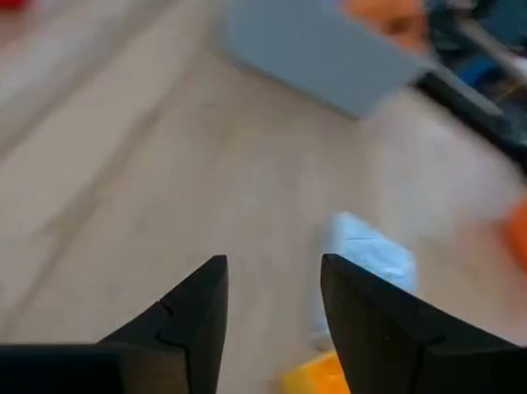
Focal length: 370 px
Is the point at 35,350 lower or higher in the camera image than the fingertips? Lower
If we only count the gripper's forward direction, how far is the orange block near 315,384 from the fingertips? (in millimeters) 28 millimeters
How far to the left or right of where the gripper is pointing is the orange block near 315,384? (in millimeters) Right: 24 millimeters
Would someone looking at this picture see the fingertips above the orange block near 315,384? Yes
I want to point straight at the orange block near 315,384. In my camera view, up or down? Down
